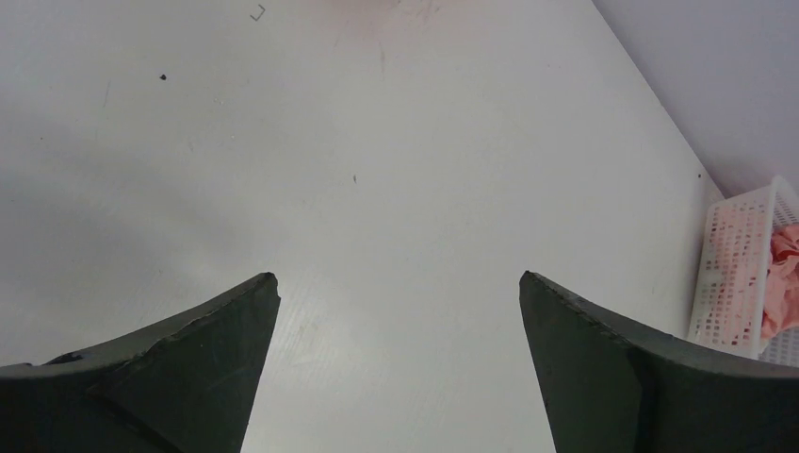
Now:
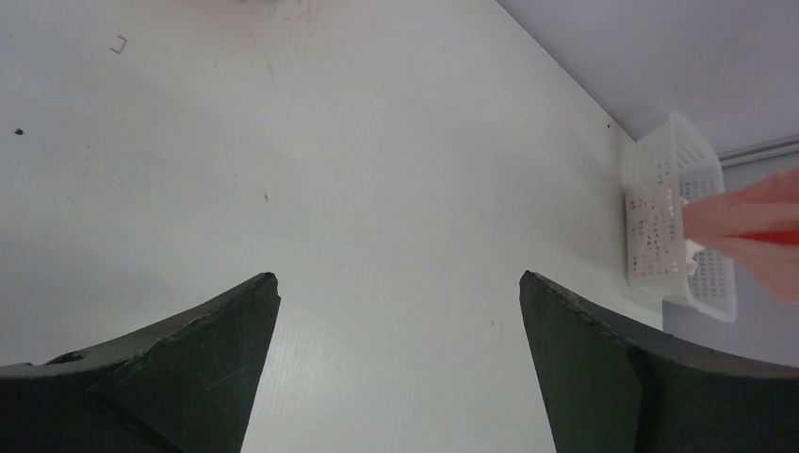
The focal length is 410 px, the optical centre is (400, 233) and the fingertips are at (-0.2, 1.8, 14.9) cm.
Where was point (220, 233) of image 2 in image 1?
[307, 204]
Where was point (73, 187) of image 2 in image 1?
[194, 134]
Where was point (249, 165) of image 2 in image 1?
[346, 146]
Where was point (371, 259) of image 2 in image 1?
[436, 261]
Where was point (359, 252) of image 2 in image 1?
[426, 252]
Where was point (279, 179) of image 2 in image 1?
[370, 165]
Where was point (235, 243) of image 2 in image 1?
[317, 217]
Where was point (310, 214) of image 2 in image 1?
[390, 205]
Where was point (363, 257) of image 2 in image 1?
[428, 257]
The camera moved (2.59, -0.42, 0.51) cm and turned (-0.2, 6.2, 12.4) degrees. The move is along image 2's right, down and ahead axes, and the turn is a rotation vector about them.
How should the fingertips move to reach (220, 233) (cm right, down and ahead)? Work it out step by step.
Match in image 1: (307, 204)
Lens distortion: small
With the camera's turn undone = (307, 204) rotated by (0.2, -6.2, -12.4) degrees = (255, 228)
Disparity in x = 255 - 220 = 35 px
Pixels from centre = 255 - 400 = -145 px
Depth = (focal length * move right - pixels from centre * move ahead) / disparity = (410 * 2.59 - (-145) * 0.51) / 35 = (1061.9 - (-73.95)) / 35 = 1135.85 / 35 = 32.5 cm
Right of the camera = (x - centre x) * depth / focal length = (220 - 400) * 32.5 / 410 = -14.3 cm
Down from the camera = (y - centre y) * depth / focal length = (233 - 233) * 32.5 / 410 = 0.0 cm
Offset = (right, down, depth) - fingertips = (-14.3, 0.0, 32.5) - (-0.2, 1.8, 14.9) = (-14.1, -1.8, 17.6) cm
Between the fingers? no
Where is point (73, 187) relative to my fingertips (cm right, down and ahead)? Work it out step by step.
Match in image 1: (194, 134)
Lens distortion: small
With the camera's turn undone = (194, 134) rotated by (0.2, -6.2, -12.4) degrees = (117, 181)
Disparity in x = 117 - 73 = 44 px
Pixels from centre = 117 - 400 = -283 px
Depth = (focal length * move right - pixels from centre * move ahead) / disparity = (410 * 2.59 - (-283) * 0.51) / 44 = (1061.9 - (-144.33)) / 44 = 1206.23 / 44 = 27.4 cm
Right of the camera = (x - centre x) * depth / focal length = (73 - 400) * 27.4 / 410 = -21.9 cm
Down from the camera = (y - centre y) * depth / focal length = (187 - 233) * 27.4 / 410 = -3.1 cm
Offset = (right, down, depth) - fingertips = (-21.9, -3.1, 27.4) - (-0.2, 1.8, 14.9) = (-21.7, -4.9, 12.5) cm
Between the fingers? no
